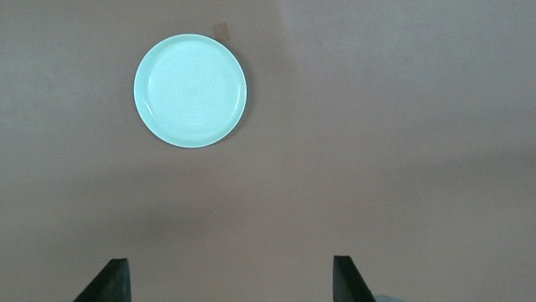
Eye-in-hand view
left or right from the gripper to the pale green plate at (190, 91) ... left
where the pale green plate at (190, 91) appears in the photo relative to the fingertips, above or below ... above
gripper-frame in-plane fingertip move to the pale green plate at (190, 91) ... left: 0.098 metres and up: 0.097 metres
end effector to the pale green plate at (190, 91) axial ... 0.422 metres
